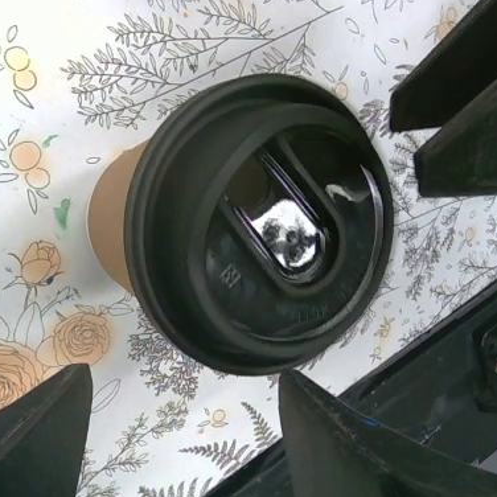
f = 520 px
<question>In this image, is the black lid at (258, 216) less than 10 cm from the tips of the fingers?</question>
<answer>Yep.</answer>
